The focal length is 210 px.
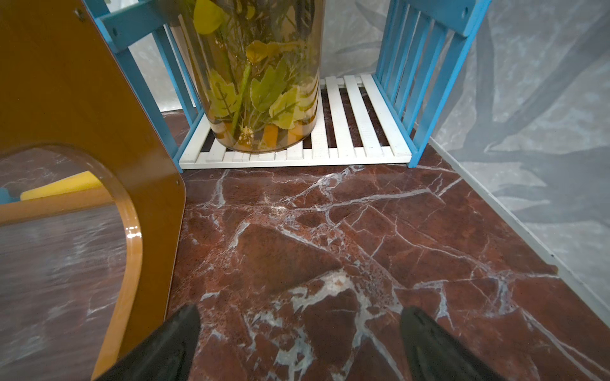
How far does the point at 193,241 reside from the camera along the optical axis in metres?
0.206

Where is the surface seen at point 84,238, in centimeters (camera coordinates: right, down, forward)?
(-21.3, 4.3, 21.1)

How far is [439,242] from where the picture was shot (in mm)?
195

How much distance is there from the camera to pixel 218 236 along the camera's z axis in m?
0.208

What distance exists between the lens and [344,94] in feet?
1.159

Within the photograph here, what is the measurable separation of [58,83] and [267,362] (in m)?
0.195

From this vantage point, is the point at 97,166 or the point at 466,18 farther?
the point at 466,18

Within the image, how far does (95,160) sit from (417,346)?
188mm

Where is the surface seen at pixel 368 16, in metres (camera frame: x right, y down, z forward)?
(0.120, -0.280, 0.366)

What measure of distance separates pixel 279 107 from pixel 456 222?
210 millimetres

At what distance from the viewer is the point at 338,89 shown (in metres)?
0.354

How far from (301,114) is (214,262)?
17.4 cm

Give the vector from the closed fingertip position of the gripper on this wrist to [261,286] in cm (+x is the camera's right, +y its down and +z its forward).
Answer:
(-3.1, 2.2, 8.1)

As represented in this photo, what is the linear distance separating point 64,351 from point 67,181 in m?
0.172

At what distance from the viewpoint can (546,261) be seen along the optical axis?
180mm

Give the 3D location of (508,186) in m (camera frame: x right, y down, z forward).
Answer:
(0.261, -0.006, 0.264)

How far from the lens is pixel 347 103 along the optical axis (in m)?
0.334

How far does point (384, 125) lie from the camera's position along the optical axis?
0.931 ft

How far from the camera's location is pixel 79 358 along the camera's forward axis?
0.149 metres

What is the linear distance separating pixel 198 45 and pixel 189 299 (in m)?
0.205

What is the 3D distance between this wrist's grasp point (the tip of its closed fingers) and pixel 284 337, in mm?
75

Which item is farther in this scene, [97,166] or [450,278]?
[450,278]

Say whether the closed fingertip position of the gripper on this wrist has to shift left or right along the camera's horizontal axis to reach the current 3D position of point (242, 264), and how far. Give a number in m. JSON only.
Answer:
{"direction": "left", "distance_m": 0.050}

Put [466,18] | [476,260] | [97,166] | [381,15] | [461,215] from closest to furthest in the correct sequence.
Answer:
[97,166] < [466,18] < [476,260] < [461,215] < [381,15]

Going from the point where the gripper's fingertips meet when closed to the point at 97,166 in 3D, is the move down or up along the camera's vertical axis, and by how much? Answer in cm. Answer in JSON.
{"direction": "up", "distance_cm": 6.5}

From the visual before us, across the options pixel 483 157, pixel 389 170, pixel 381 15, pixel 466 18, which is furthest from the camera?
pixel 381 15
